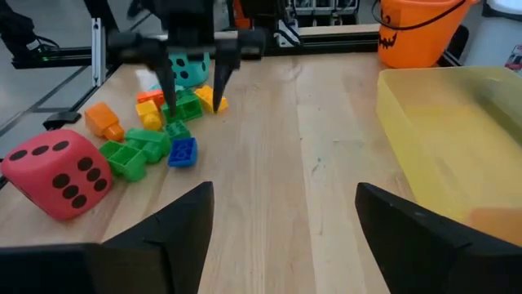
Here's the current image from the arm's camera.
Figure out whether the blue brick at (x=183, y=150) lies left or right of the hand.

left

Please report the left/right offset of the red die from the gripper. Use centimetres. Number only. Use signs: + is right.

-22.7

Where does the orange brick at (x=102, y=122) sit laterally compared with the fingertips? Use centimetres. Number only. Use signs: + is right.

-25.0

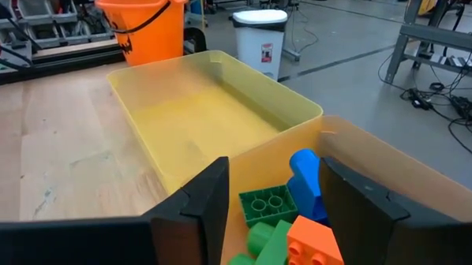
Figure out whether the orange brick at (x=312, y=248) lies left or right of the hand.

right

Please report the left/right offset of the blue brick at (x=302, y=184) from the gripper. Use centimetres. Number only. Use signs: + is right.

+3.2

